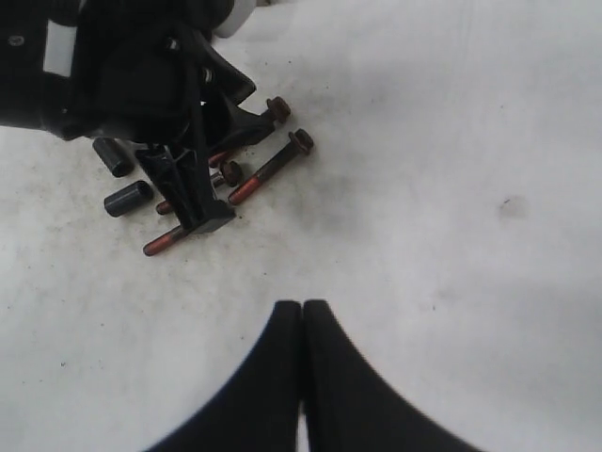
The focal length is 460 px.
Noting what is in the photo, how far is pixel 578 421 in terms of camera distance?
0.246 meters

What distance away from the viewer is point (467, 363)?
0.269 metres

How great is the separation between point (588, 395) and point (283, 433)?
0.818 ft

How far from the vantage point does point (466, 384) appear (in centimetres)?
26.7

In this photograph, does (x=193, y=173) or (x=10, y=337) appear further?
(x=10, y=337)

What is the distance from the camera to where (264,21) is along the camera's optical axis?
35.5cm

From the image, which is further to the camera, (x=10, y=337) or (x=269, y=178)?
(x=10, y=337)

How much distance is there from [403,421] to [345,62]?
11.46 inches

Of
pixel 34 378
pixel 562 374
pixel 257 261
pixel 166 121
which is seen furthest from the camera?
pixel 34 378

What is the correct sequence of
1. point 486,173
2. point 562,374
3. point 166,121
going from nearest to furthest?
point 166,121, point 562,374, point 486,173

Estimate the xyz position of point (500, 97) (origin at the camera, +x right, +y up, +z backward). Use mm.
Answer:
(122, 66, -286)

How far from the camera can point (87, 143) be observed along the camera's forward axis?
0.398 m

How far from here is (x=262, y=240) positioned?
0.326m

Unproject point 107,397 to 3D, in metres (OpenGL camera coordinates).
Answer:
(-0.146, -0.146, -0.349)

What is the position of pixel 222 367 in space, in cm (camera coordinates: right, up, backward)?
(-5.5, -11.4, -32.2)

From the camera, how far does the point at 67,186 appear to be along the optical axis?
39.7 cm

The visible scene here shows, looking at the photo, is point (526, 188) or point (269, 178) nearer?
point (526, 188)

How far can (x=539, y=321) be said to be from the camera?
0.259 metres

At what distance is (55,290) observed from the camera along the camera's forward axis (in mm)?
383

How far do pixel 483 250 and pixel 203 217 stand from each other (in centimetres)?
16.5

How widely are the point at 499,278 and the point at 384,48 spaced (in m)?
0.168

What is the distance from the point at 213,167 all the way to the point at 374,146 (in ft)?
0.397

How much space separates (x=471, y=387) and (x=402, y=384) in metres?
0.039
